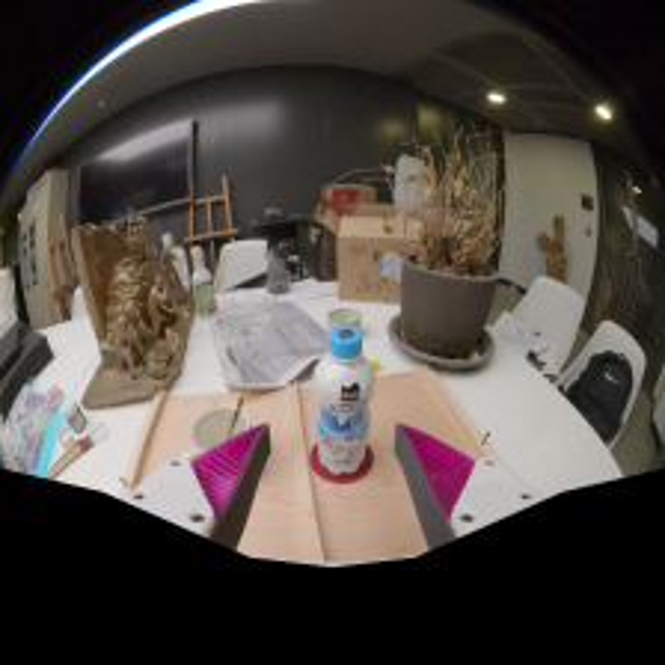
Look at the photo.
If the gripper were lined up over the potted dry plant at [449, 286] but meant to reach the bottle at [345, 381], which way should it shift in the image, left or right? Left
If you cut the photo vertically between the potted dry plant at [449, 286] and the bottle at [345, 381], would the bottle at [345, 381] be on the right-hand piece? No
